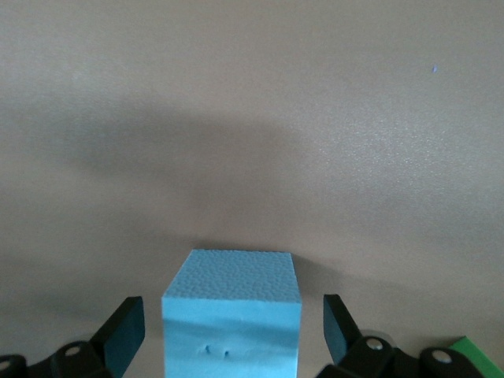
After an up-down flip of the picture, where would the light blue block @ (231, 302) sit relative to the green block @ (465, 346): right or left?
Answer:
left
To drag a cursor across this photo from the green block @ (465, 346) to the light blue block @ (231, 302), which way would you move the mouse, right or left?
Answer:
left
